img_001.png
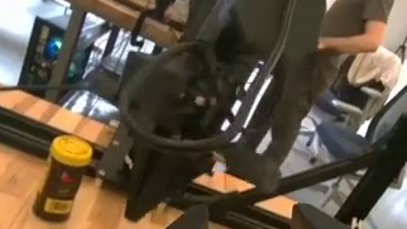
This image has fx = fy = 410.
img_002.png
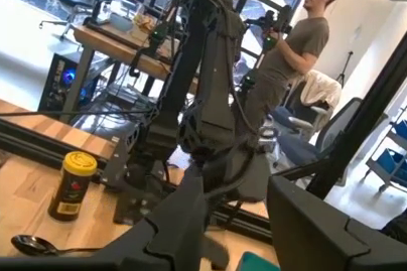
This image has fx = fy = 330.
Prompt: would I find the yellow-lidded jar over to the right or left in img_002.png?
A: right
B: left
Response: B

